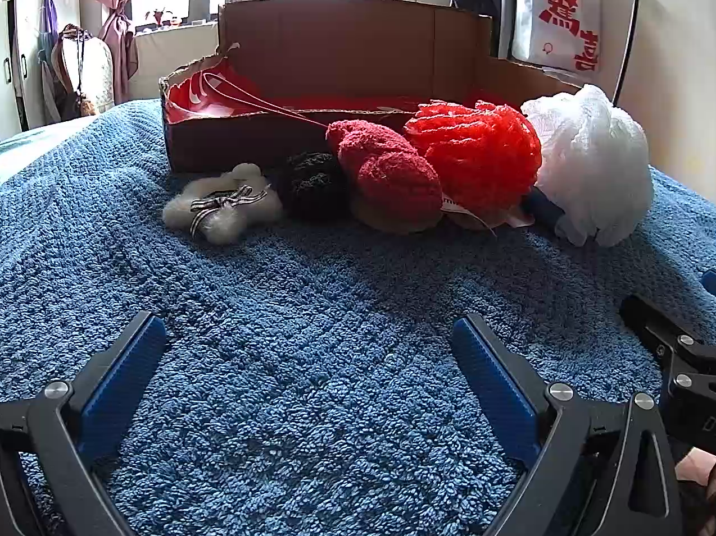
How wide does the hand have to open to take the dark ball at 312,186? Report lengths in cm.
3.9 cm or so.
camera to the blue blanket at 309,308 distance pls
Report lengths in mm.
It's 126 mm away.
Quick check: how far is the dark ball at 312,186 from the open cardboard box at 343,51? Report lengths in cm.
My estimate is 31.7 cm.
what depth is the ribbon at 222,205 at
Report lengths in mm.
Its depth is about 173 mm.
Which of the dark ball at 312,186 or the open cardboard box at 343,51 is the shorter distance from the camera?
That's the dark ball.
